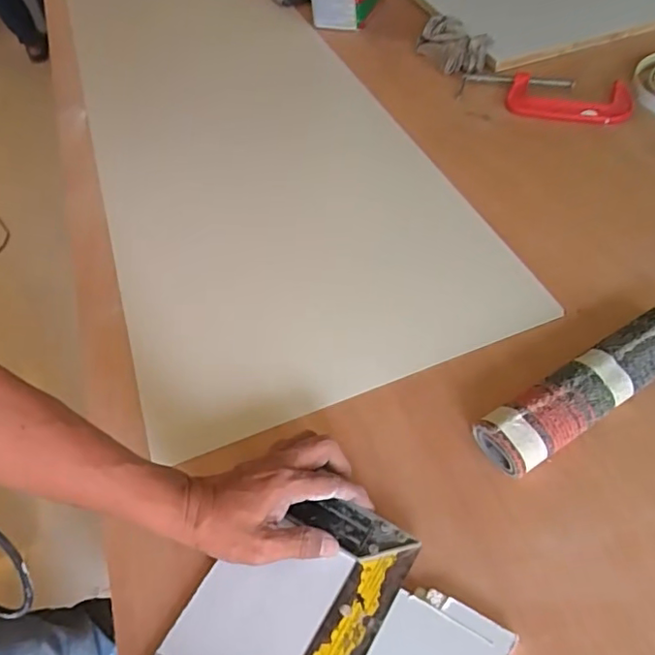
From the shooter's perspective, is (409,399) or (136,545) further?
(409,399)

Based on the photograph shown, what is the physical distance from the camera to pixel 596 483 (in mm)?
490

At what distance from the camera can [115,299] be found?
66.6cm

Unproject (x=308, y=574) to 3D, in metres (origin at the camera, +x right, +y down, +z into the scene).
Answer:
(-0.015, 0.200, 0.451)

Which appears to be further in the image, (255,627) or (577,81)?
(577,81)

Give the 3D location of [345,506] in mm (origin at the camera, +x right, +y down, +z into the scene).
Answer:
(15, 154, 480)

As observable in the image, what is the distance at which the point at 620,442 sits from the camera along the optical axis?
1.664ft

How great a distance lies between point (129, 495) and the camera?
40.9 centimetres

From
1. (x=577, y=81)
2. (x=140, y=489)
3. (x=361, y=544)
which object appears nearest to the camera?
(x=140, y=489)

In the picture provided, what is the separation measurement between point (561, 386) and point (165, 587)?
38.3 cm

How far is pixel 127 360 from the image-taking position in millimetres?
643

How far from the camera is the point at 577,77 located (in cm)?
86.3

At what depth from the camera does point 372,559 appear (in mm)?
450

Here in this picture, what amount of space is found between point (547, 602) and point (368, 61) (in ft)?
3.028

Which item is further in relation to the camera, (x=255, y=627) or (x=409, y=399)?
(x=409, y=399)

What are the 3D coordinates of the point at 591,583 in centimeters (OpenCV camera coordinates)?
(20.9, 20.3, 44.1)

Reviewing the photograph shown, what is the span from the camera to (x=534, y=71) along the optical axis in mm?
907

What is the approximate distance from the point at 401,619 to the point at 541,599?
11.4 centimetres

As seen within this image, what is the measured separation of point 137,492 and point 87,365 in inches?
11.08

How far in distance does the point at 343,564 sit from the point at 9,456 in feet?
0.862

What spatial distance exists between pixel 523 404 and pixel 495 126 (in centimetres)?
53.0

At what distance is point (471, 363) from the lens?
0.577 m

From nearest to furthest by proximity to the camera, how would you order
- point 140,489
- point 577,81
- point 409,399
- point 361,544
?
point 140,489, point 361,544, point 409,399, point 577,81
